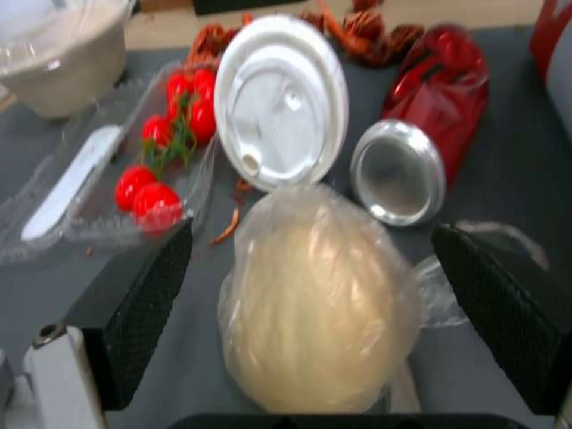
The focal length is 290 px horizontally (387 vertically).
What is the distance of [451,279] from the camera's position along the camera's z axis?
10.9 cm

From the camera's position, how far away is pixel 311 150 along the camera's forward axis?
19.5 centimetres

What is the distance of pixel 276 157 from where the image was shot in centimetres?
20.1

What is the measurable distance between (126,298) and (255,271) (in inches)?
2.27

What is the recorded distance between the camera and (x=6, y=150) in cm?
33.6

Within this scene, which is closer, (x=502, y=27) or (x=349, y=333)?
(x=349, y=333)

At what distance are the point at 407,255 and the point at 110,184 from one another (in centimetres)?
23.7

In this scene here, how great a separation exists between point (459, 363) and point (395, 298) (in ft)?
0.168

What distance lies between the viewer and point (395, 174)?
17.5cm

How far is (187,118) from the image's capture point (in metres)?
0.265

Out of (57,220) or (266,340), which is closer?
(266,340)

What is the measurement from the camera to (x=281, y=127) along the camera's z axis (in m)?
0.192

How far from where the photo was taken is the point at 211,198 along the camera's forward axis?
229 millimetres

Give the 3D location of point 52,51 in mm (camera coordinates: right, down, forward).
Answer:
(-251, -132, 307)

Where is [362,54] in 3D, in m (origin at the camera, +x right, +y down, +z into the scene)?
(0.085, -0.138, 0.329)

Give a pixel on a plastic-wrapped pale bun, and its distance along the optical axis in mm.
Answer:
(319, 299), 112 mm

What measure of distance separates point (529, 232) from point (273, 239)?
0.524 feet

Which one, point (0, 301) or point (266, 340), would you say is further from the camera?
point (0, 301)
